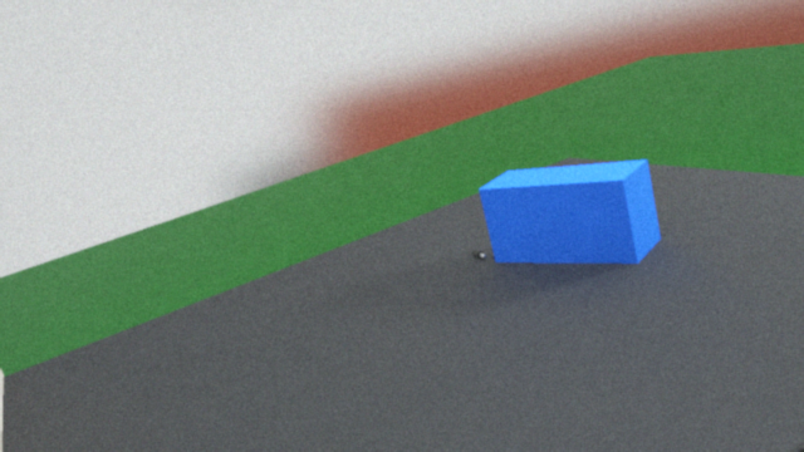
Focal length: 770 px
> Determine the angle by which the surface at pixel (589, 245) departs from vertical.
About 0°.
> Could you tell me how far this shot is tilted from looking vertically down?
About 75°.
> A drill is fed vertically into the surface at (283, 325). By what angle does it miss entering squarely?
About 0°.
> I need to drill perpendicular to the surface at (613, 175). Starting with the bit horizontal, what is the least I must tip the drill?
About 89°.
